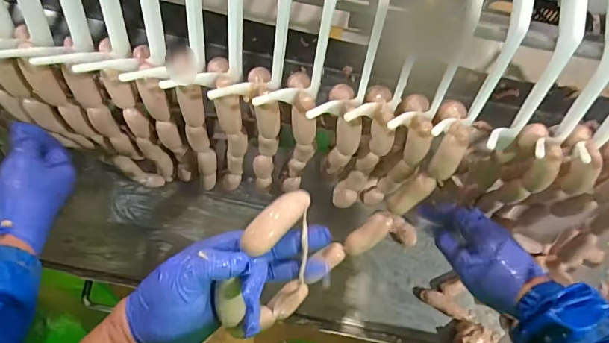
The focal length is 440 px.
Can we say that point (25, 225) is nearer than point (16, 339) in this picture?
No

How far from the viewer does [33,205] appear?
41.9cm

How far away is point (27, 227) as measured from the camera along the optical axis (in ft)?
1.34

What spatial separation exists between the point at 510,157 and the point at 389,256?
28.2cm

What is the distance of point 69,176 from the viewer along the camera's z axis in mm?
474

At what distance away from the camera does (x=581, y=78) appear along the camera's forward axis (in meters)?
0.77

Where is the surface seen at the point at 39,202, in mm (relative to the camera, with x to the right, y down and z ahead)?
(-257, 30, 427)

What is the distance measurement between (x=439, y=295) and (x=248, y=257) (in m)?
0.41

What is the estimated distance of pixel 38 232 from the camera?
0.42m

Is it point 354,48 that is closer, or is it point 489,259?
point 489,259

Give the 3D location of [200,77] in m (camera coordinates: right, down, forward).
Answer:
(-0.095, -0.086, 0.401)

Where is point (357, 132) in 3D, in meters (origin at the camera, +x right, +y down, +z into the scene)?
(0.050, -0.037, 0.416)

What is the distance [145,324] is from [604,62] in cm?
41.3

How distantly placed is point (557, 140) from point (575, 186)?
2.07 inches

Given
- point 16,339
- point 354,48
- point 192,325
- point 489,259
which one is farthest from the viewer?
point 354,48

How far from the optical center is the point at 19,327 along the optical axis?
0.37 meters

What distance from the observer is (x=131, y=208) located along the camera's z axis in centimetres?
67.2

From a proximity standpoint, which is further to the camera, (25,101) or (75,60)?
(25,101)

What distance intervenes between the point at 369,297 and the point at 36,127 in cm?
48.9

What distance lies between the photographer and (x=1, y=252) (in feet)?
1.23

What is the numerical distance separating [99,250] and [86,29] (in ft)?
1.18

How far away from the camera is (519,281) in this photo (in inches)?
17.33

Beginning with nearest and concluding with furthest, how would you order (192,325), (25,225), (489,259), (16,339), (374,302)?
(192,325)
(16,339)
(25,225)
(489,259)
(374,302)
